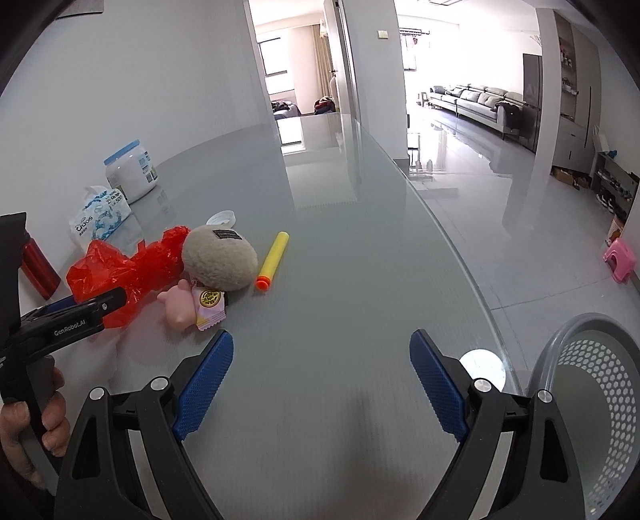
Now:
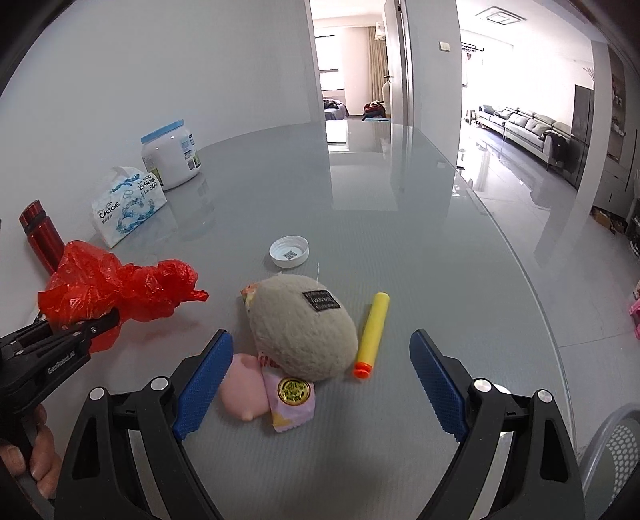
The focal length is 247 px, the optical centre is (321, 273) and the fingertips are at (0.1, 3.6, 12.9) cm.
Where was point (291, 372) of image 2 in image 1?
[206, 282]
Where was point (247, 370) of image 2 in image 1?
[181, 291]
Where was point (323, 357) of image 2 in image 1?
[223, 265]
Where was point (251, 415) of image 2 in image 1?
[182, 319]
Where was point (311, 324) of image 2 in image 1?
[215, 245]
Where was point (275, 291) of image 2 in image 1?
[196, 232]
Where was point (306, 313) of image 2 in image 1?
[213, 240]
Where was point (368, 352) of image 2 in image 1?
[267, 269]
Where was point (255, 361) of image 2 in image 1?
[187, 285]
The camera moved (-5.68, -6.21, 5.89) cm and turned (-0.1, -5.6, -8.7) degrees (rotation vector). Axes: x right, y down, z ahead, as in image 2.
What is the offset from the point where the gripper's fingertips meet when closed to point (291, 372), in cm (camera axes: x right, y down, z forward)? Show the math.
Same point in image 1: (206, 282)
Lens distortion: small
Without the rotation = (206, 282) rotated by (0.1, 5.6, 8.7) degrees = (234, 266)
Shift in y = 266 - 372 = -106 px
Pixels from centre = 266 - 273 = -7 px
Depth = (focal length * move down - pixels from centre * move ahead) / shift = (247 * (-6.21) - (-7) * 5.89) / (-106) = (-1533.87 - (-41.23)) / (-106) = -1492.64 / (-106) = 14.1 cm
Right of the camera ≈ -1.8 cm
Down from the camera ≈ 6.0 cm
Offset = (right, down, depth) - fingertips = (-1.8, 6.0, 14.1) - (0.1, 3.6, 12.9) = (-1.9, 2.4, 1.2) cm
Between the fingers? no
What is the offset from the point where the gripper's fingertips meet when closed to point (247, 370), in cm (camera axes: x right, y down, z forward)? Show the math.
Same point in image 1: (181, 291)
Lens distortion: too large to triangulate
Depth ≈ 13.9 cm
Right of the camera ≈ -4.6 cm
Down from the camera ≈ 6.0 cm
Offset = (right, down, depth) - fingertips = (-4.6, 6.0, 13.9) - (0.1, 3.6, 12.9) = (-4.7, 2.4, 1.0) cm
Between the fingers? no
